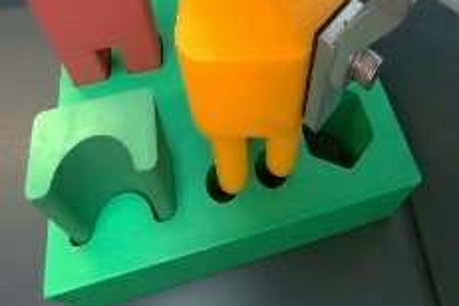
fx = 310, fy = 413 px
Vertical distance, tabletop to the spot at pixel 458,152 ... 3.6 cm
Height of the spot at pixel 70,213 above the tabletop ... 7.8 cm
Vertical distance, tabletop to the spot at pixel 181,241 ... 5.0 cm
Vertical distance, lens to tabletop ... 23.1 cm
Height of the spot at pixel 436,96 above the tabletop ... 3.5 cm
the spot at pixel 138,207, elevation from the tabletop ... 5.0 cm
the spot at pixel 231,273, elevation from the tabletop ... 0.0 cm
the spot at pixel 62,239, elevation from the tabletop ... 5.0 cm
